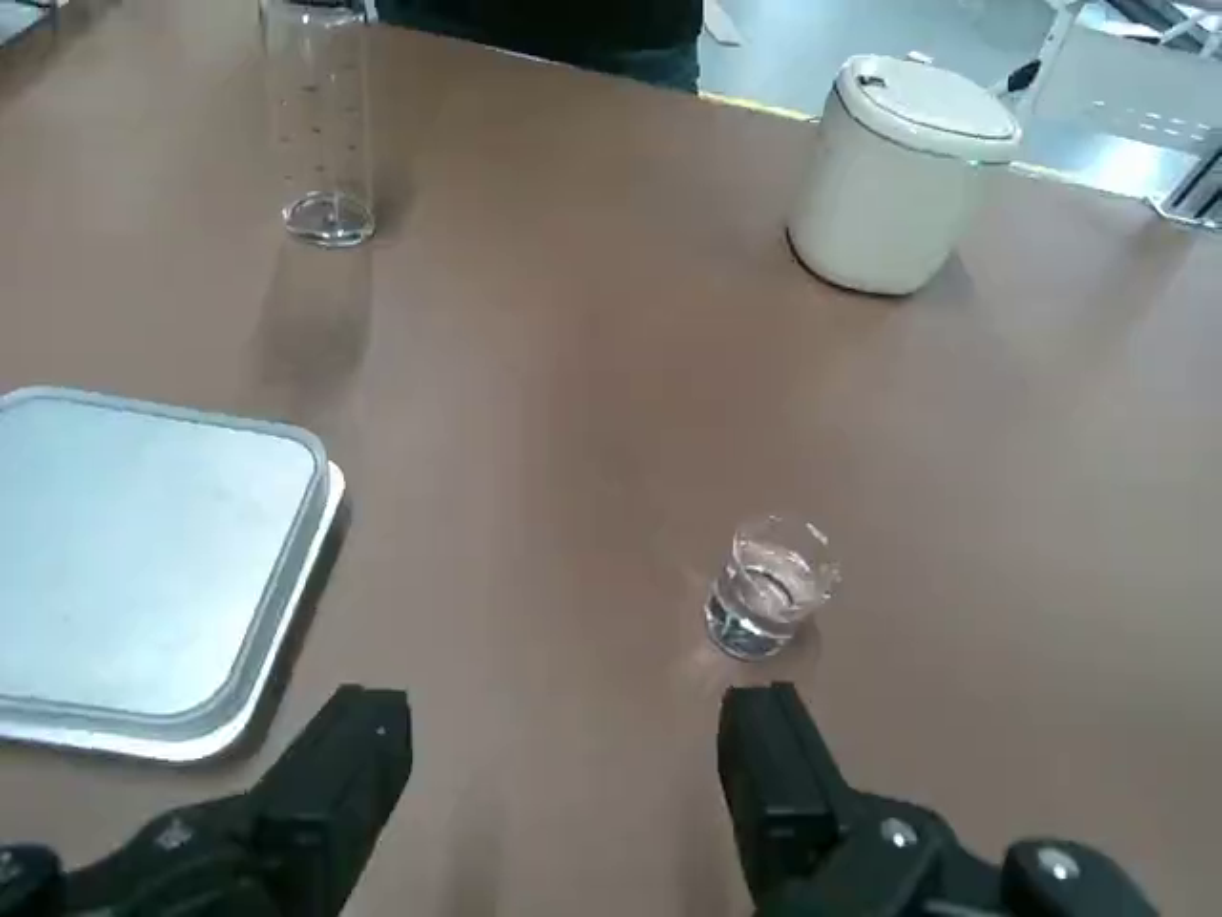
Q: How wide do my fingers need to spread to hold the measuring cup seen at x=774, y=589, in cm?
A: About 4.8 cm, judging by the image.
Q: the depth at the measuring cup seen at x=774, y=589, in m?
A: I'd say 0.334 m.
